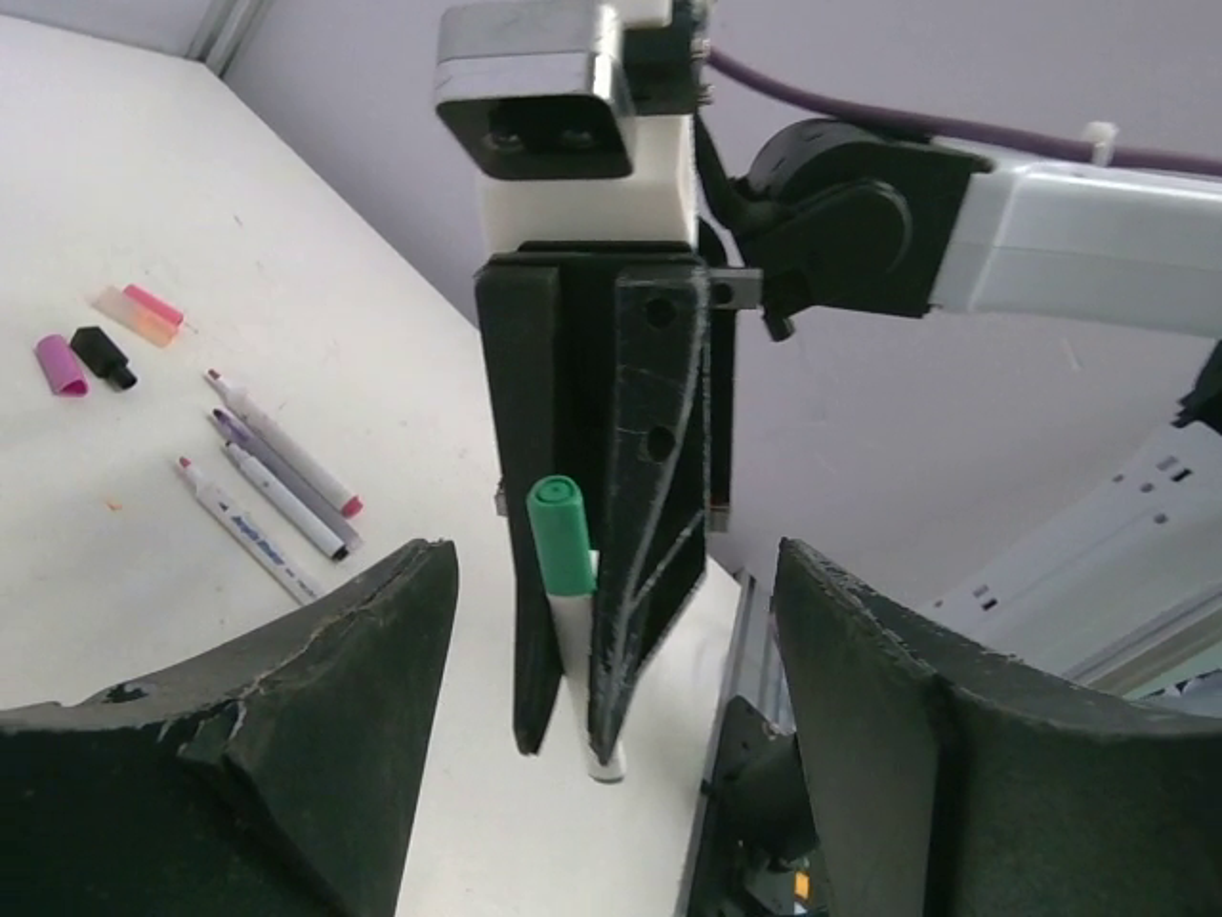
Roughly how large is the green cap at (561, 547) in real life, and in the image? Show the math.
Real size ≈ 3.0 cm
Edges: (550, 476), (570, 595)
Apparent size = √((570 − 550)² + (595 − 476)²) = 121 px
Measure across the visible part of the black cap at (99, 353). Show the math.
Real size ≈ 3.5 cm
Edges: (77, 331), (131, 385)
Apparent size = √((131 − 77)² + (385 − 331)²) = 76 px
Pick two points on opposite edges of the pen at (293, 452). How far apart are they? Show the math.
Real size ≈ 11.4 cm
Edges: (206, 371), (357, 512)
Apparent size = √((357 − 206)² + (512 − 371)²) = 207 px
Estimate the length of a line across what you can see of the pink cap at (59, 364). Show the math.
Real size ≈ 3.1 cm
Edges: (47, 336), (74, 395)
Apparent size = √((74 − 47)² + (395 − 336)²) = 65 px
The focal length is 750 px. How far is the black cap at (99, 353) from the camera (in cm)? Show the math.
Distance from the camera = focal length × real size / apparent size = 750 × 3.5 / 76 = 34.5 cm
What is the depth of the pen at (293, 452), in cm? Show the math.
Distance from the camera = focal length × real size / apparent size = 750 × 11.4 / 207 = 41.3 cm
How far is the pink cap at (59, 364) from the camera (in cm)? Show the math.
Distance from the camera = focal length × real size / apparent size = 750 × 3.1 / 65 = 35.8 cm
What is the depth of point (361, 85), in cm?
69.8
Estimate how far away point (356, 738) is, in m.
0.095
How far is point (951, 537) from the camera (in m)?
0.693
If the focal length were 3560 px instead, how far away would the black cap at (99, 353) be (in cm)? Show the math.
Distance from the camera = focal length × real size / apparent size = 3560 × 3.5 / 76 = 163.9 cm
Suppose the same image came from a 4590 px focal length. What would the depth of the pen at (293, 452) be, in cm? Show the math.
Distance from the camera = focal length × real size / apparent size = 4590 × 11.4 / 207 = 252.8 cm
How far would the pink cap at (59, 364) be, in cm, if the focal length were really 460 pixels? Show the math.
Distance from the camera = focal length × real size / apparent size = 460 × 3.1 / 65 = 21.9 cm
